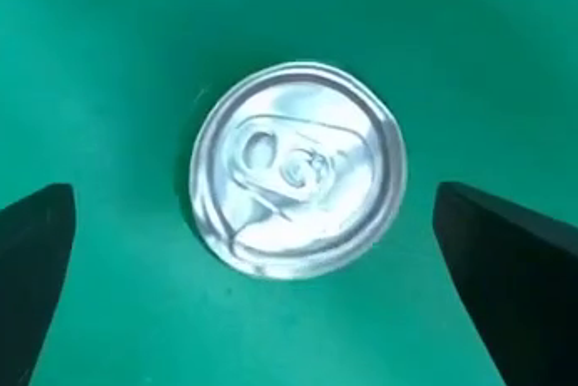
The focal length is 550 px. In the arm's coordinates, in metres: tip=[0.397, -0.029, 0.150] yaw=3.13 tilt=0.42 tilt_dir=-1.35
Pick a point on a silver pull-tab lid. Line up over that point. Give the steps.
Silver pull-tab lid: at (298, 171)
Going straight down, the gripper lands at: (268, 196)
Gap right in the picture ≈ 0.007 m
Gap up in the picture ≈ 0.006 m
Picture right, in the arm's axes = (cos(yaw), sin(yaw)) = (cos(3.13), sin(3.13)) = (-1.000, 0.012)
Picture up, in the arm's axes = (-sin(yaw), cos(yaw)) = (-0.012, -1.000)
Move = gap right * picture right + gap up * picture up = 0.007 * (-1.000, 0.012) + 0.006 * (-0.012, -1.000) = (-0.007, -0.006) m
Target = tip + move = (0.397, -0.029) + (-0.007, -0.006) = (0.390, -0.035) m
Distance to move = sqrt((-0.007)^2 + (-0.006)^2) = 0.009 m
Lined up already (within 0.02 m)? 0.009 < 0.02, so yes
